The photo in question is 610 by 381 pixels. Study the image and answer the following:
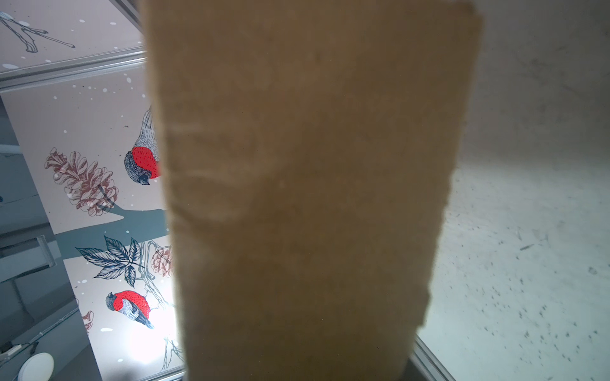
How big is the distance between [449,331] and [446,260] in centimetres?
9.5

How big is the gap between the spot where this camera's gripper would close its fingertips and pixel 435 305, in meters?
0.27

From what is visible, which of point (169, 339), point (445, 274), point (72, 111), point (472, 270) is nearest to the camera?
point (472, 270)

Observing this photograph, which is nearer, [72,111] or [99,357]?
[72,111]

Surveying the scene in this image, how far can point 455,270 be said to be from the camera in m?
0.23

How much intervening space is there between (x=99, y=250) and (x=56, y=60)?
1.871 ft

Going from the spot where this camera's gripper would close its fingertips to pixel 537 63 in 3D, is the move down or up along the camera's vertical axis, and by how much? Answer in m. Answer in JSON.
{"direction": "up", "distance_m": 0.117}

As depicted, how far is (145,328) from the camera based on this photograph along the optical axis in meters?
0.80

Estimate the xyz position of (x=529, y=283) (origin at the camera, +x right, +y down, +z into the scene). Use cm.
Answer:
(16.5, 6.6, 15.6)

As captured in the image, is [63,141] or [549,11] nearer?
[549,11]

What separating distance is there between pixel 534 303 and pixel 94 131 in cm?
105.2

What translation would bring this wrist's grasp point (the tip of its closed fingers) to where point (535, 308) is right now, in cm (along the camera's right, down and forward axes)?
(17.0, 3.2, 6.1)

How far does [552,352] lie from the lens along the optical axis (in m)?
0.15

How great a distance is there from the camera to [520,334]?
6.75 inches

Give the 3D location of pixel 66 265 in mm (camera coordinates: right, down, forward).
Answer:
(-824, 254, 740)

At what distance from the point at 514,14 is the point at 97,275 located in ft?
3.72

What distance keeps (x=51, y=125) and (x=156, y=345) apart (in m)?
0.80

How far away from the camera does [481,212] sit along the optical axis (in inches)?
7.13

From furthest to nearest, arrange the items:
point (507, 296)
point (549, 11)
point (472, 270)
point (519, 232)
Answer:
point (472, 270)
point (507, 296)
point (519, 232)
point (549, 11)

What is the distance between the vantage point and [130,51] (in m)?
0.68

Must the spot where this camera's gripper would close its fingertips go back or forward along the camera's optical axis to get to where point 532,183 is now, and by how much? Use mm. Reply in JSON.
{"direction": "forward", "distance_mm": 44}

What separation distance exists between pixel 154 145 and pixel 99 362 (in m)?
0.79

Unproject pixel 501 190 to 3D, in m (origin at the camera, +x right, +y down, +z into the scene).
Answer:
(0.148, 0.002, 0.160)

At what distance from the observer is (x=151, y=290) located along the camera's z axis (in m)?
0.78

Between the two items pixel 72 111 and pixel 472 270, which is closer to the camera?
pixel 472 270

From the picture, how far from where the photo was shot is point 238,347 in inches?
2.66

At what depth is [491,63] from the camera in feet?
0.48
